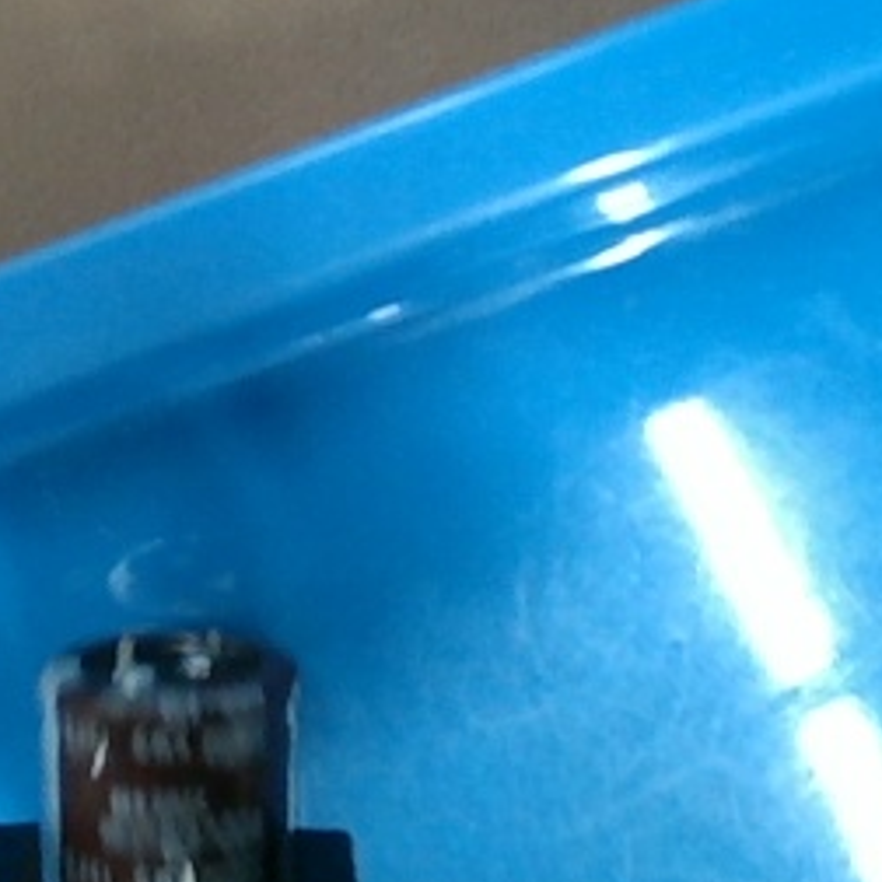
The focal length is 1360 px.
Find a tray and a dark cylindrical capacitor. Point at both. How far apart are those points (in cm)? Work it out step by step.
Tray: at (761, 439), depth ≈ 16.0 cm
Dark cylindrical capacitor: at (169, 726), depth ≈ 13.4 cm
Offset across the image ≈ 7.4 cm
Depth offset = 16.0 - 13.4 = 2.6 cm
Distance = sqrt(offset across the image^2 + depth offset^2) = sqrt(7.4^2 + 2.6^2) = 7.8 cm
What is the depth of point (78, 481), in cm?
17.0
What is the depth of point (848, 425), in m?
0.159
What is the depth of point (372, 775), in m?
0.177
